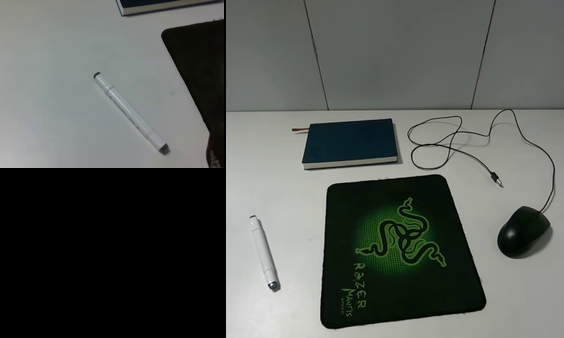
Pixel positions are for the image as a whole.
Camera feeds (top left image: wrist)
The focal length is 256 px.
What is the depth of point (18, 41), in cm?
47.0
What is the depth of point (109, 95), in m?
0.41
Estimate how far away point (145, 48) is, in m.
0.46
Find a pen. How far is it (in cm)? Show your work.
Pixel: (131, 112)
Endpoints: (95, 73), (164, 149)
Apparent size = √((164 - 95)² + (149 - 73)²) = 103 px
True size ≈ 15.6 cm
Depth = focal length × true size / apparent size = 256 × 15.6 / 103 = 38.8 cm
